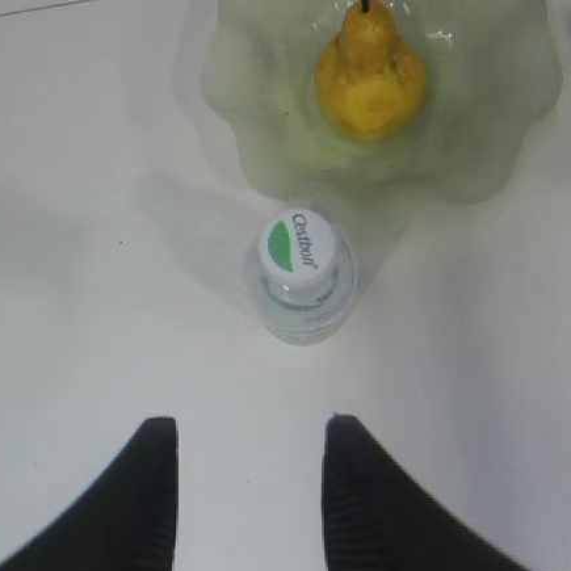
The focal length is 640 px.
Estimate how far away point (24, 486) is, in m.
0.436
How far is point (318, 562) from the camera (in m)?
0.407
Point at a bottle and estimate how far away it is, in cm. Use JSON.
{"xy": [302, 272], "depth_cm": 26.1}
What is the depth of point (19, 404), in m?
0.445
